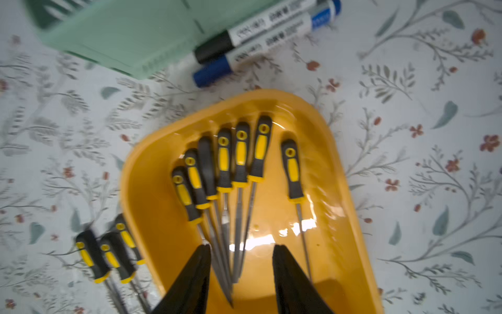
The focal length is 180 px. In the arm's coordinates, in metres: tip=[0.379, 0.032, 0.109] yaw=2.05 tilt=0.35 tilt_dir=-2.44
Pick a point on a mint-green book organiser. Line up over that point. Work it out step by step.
Mint-green book organiser: pixel (133, 36)
Going straight down, the gripper lands at: (251, 190)
Offset right in the image ≈ -0.084 m
Offset up in the image ≈ 0.124 m
Image right, in the arm's axes = (cos(yaw), sin(yaw)) = (cos(2.05), sin(2.05)) = (-0.461, 0.887)
Image up, in the arm's axes = (-sin(yaw), cos(yaw)) = (-0.887, -0.461)
Move = offset right × image right + offset up × image up = -0.084 × (-0.461, 0.887) + 0.124 × (-0.887, -0.461) = (-0.071, -0.132) m
Goal = tip + move = (0.379, 0.032) + (-0.071, -0.132) = (0.308, -0.100) m
Length of the move = √((-0.071)² + (-0.132)²) = 0.150 m
Already lined up (within 0.02 m)? 0.150 ≥ 0.02, so no
